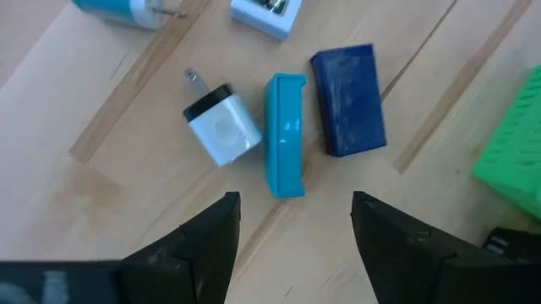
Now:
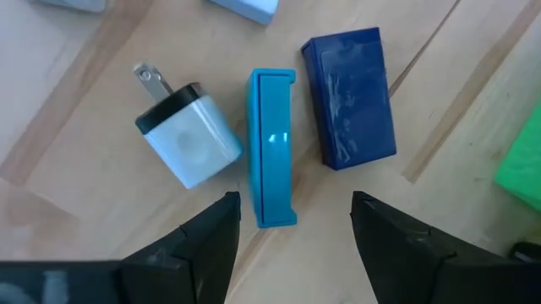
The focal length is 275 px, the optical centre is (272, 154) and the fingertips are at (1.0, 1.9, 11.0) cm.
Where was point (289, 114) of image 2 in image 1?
[300, 111]
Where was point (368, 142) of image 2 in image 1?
[363, 135]
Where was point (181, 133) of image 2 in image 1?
[216, 121]
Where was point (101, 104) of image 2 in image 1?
[153, 99]
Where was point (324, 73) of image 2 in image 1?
[328, 79]
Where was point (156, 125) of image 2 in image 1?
[198, 115]
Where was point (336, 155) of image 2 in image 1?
[337, 146]
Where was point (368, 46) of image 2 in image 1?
[364, 59]
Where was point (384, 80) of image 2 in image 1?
[376, 86]
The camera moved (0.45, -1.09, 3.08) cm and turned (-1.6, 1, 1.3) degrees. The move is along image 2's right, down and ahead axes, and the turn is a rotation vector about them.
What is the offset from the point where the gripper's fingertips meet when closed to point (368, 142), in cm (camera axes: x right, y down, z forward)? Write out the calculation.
Match in image 1: (363, 135)
Lens distortion: small
Corrected for the turn = (363, 135) rotated by (1.6, -1, -1.3) degrees = (357, 125)
Parallax in y = 125 - 142 = -17 px
Pixels from centre = 125 - 154 = -29 px
Depth = (focal length × move down - pixels from centre × move ahead) / parallax = (275 × (-1.09) - (-29) × 3.08) / (-17) = (-299.75 - (-89.32)) / (-17) = -210.43 / (-17) = 12.4 cm
Right of the camera = (x - centre x) × depth / focal length = (368 - 272) × 12.4 / 275 = 4.3 cm
Down from the camera = (y - centre y) × depth / focal length = (142 - 154) × 12.4 / 275 = -0.5 cm
From the fingertips = (right, down, depth) - fingertips = (4.3, -0.5, 12.4) - (1.0, 1.9, 11.0) = (3.3, -2.4, 1.4) cm
Between the fingers? no
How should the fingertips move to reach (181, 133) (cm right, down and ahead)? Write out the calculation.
Match in image 1: (216, 121)
Lens distortion: small
Corrected for the turn = (216, 121) rotated by (1.6, -1, -1.3) degrees = (210, 114)
Parallax in x = 210 - 181 = 29 px
Pixels from centre = 210 - 272 = -62 px
Depth = (focal length × move right - pixels from centre × move ahead) / parallax = (275 × 0.45 - (-62) × 3.08) / 29 = (123.75 - (-190.96)) / 29 = 314.71 / 29 = 10.9 cm
Right of the camera = (x - centre x) × depth / focal length = (181 - 272) × 10.9 / 275 = -3.6 cm
Down from the camera = (y - centre y) × depth / focal length = (133 - 154) × 10.9 / 275 = -0.8 cm
From the fingertips = (right, down, depth) - fingertips = (-3.6, -0.8, 10.9) - (1.0, 1.9, 11.0) = (-4.6, -2.7, -0.1) cm
Between the fingers? no
